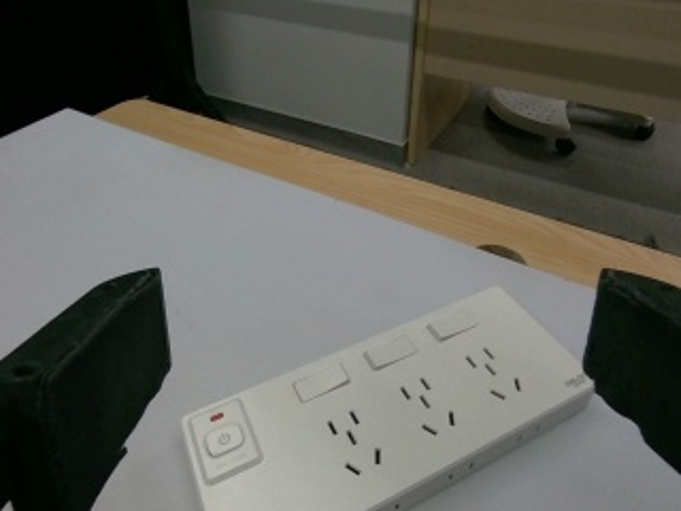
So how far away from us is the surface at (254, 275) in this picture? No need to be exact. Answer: Estimated at 35 centimeters.
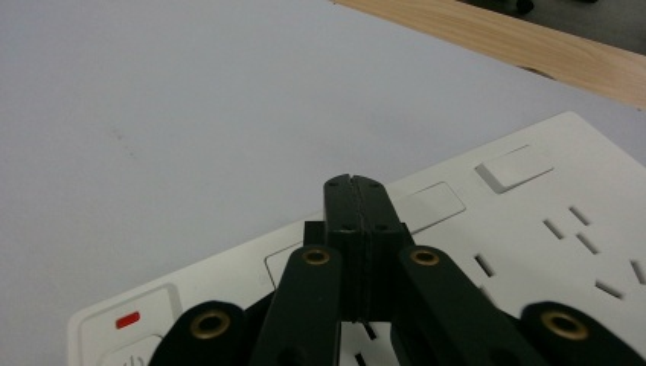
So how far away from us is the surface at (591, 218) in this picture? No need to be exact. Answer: Estimated at 12 centimeters.
